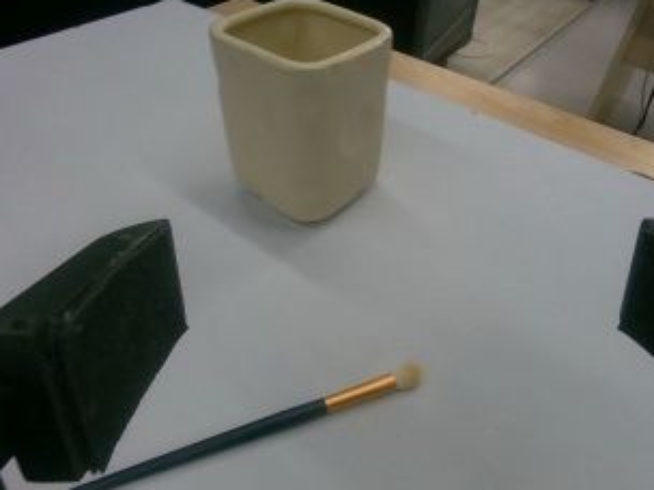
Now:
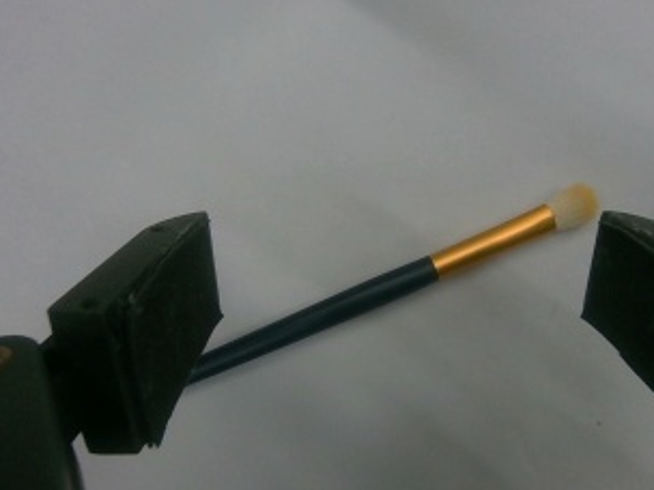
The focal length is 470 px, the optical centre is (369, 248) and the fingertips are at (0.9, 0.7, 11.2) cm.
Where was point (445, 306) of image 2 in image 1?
[330, 433]
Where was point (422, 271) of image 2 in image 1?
[316, 406]
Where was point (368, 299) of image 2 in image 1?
[279, 422]
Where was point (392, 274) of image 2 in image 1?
[292, 408]
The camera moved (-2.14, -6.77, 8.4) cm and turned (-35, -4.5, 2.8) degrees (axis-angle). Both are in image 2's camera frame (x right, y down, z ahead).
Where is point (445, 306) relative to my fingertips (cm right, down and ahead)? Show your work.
Match in image 1: (330, 433)
Lens distortion: small
Without the rotation = (330, 433) rotated by (35, 4.5, -2.8) degrees = (371, 136)
Disparity in y = 136 − 306 = -170 px
Pixels from centre = 136 − 248 = -112 px
Depth = (focal length × move down − pixels from centre × move ahead) / disparity = (470 × (-6.77) − (-112) × 8.4) / (-170) = (-3181.9 − (-940.8)) / (-170) = -2241.1 / (-170) = 13.2 cm
Right of the camera = (x − centre x) × depth / focal length = (445 − 369) × 13.2 / 470 = 2.1 cm
Down from the camera = (y − centre y) × depth / focal length = (306 − 248) × 13.2 / 470 = 1.6 cm
Offset = (right, down, depth) − fingertips = (2.1, 1.6, 13.2) − (0.9, 0.7, 11.2) = (1.2, 0.9, 2.0) cm
Between the fingers? no
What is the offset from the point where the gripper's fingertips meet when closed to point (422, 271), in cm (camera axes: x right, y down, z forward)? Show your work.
Match in image 1: (316, 406)
Lens distortion: small
Without the rotation = (316, 406) rotated by (35, 4.5, -2.8) degrees = (355, 111)
Disparity in y = 111 − 271 = -160 px
Pixels from centre = 111 − 248 = -137 px
Depth = (focal length × move down − pixels from centre × move ahead) / disparity = (470 × (-6.77) − (-137) × 8.4) / (-160) = (-3181.9 − (-1150.8)) / (-160) = -2031.1 / (-160) = 12.7 cm
Right of the camera = (x − centre x) × depth / focal length = (422 − 369) × 12.7 / 470 = 1.4 cm
Down from the camera = (y − centre y) × depth / focal length = (271 − 248) × 12.7 / 470 = 0.6 cm
Offset = (right, down, depth) − fingertips = (1.4, 0.6, 12.7) − (0.9, 0.7, 11.2) = (0.5, -0.1, 1.5) cm
Between the fingers? maybe
